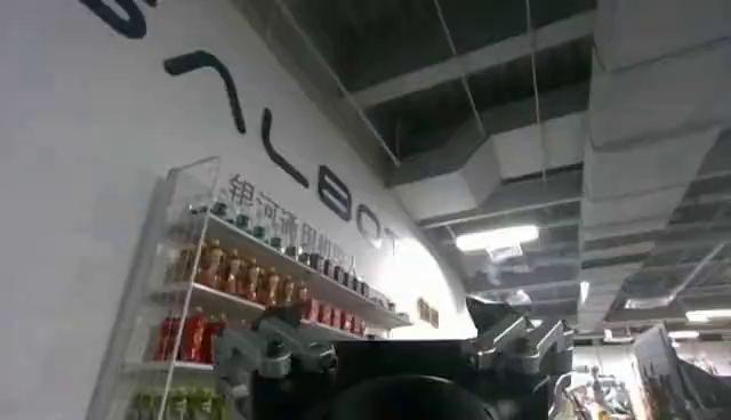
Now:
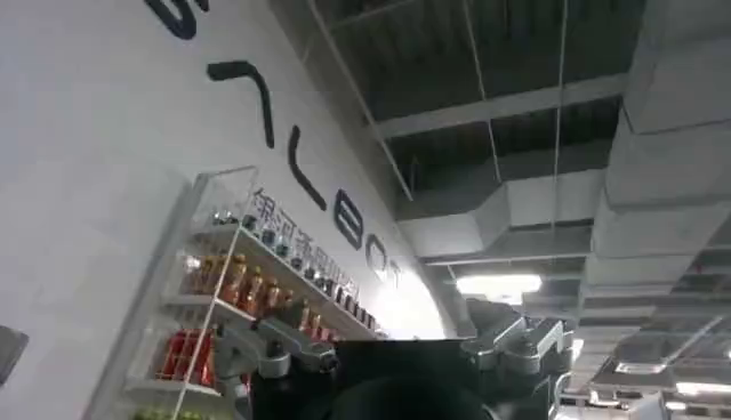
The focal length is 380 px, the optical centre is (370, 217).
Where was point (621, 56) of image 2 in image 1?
out of view
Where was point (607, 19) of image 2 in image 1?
out of view
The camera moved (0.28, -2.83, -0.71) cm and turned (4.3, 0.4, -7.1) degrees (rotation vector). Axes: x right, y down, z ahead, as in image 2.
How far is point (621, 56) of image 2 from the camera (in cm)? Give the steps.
Match in image 1: out of view, so can't triangulate
Estimated depth ≈ 240.9 cm
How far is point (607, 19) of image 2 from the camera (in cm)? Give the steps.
Match in image 1: out of view, so can't triangulate
Estimated depth ≈ 251.7 cm
